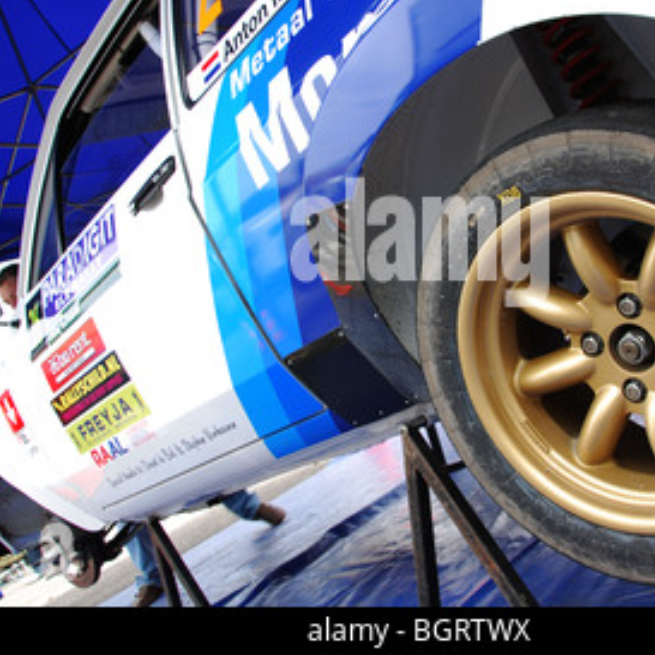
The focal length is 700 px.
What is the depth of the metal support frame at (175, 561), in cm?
244.2
